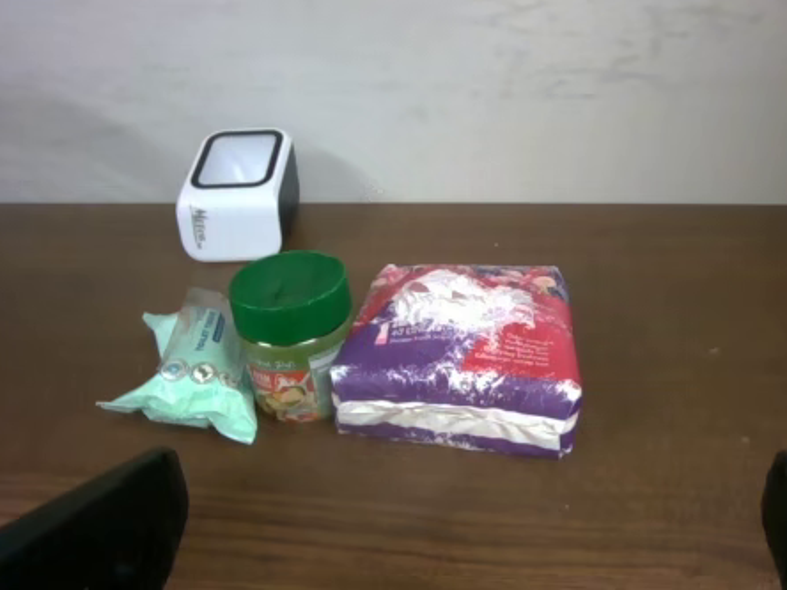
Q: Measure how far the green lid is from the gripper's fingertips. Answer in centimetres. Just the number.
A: 23.5
